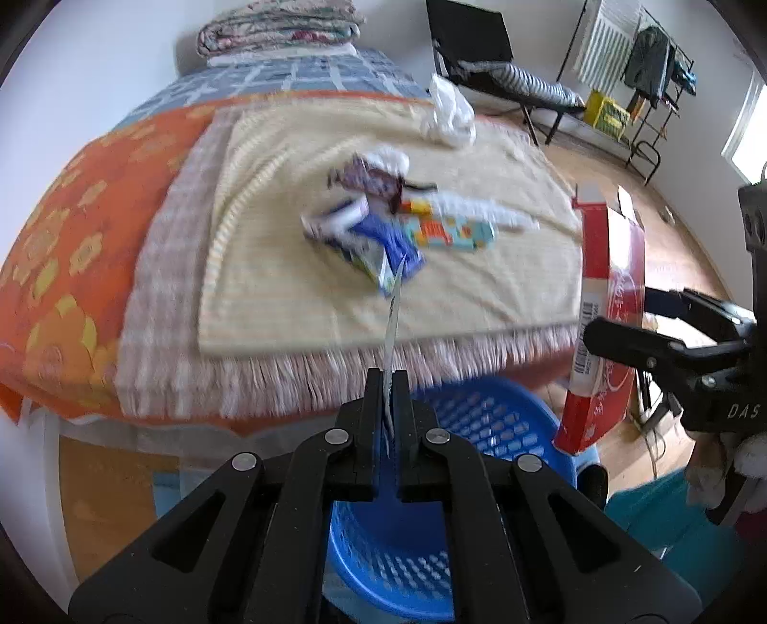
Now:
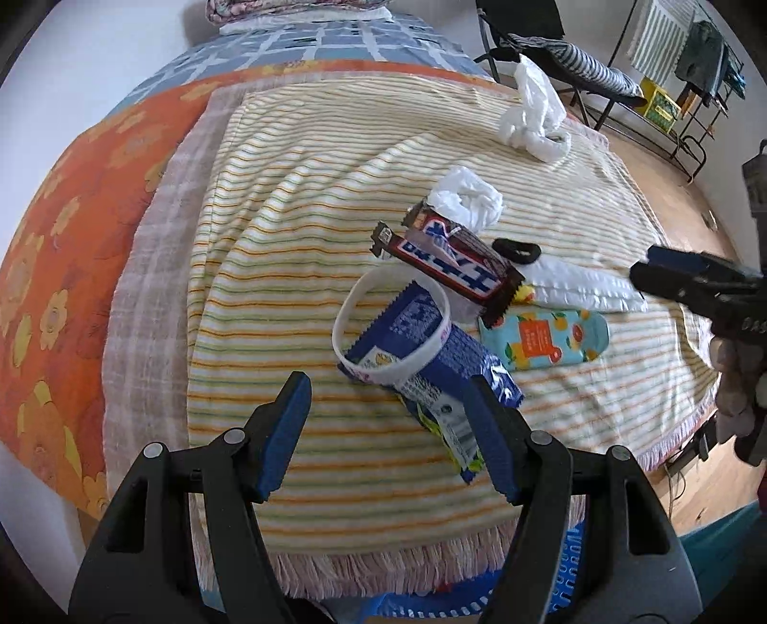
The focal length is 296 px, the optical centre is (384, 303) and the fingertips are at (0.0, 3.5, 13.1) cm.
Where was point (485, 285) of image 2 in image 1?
[388, 190]
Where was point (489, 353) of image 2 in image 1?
[394, 227]
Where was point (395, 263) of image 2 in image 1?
[339, 188]
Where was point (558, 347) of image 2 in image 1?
[449, 234]
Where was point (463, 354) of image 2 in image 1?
[378, 226]
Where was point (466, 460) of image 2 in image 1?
[381, 278]
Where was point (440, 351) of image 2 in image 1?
[362, 221]
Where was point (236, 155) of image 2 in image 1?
[241, 149]
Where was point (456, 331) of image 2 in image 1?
[374, 216]
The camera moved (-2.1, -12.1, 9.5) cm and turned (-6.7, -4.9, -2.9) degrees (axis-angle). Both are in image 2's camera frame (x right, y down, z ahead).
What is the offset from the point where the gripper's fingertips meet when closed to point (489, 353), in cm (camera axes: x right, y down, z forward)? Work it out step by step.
In image 1: (394, 227)
Lens distortion: small
Without the rotation = (394, 227) rotated by (6.7, 4.9, 2.9) degrees = (425, 189)
Parallax in y = 189 - 353 = -164 px
Pixels from centre = 189 - 303 = -114 px
Depth = (focal length · move down - pixels from centre · move ahead) / parallax = (296 · (-12.1) - (-114) · 9.5) / (-164) = (-3581.6 - (-1083)) / (-164) = -2498.6 / (-164) = 15.2 cm
Right of the camera ≈ 5.7 cm
Down from the camera ≈ 2.7 cm
Offset = (right, down, depth) - fingertips = (5.7, 2.7, 15.2) - (0.0, 3.5, 13.1) = (5.7, -0.8, 2.1) cm
Between the fingers? no
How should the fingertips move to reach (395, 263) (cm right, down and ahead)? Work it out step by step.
In image 1: (339, 188)
Lens distortion: small
Without the rotation = (339, 188) rotated by (6.7, 4.9, 2.9) degrees = (370, 146)
Parallax in y = 146 - 263 = -117 px
Pixels from centre = 146 - 303 = -157 px
Depth = (focal length · move down - pixels from centre · move ahead) / parallax = (296 · (-12.1) - (-157) · 9.5) / (-117) = (-3581.6 - (-1491.5)) / (-117) = -2090.1 / (-117) = 17.9 cm
Right of the camera = (x - centre x) · depth / focal length = (395 - 384) · 17.9 / 296 = 0.7 cm
Down from the camera = (y - centre y) · depth / focal length = (263 - 303) · 17.9 / 296 = -2.4 cm
Offset = (right, down, depth) - fingertips = (0.7, -2.4, 17.9) - (0.0, 3.5, 13.1) = (0.7, -5.9, 4.8) cm
Between the fingers? no
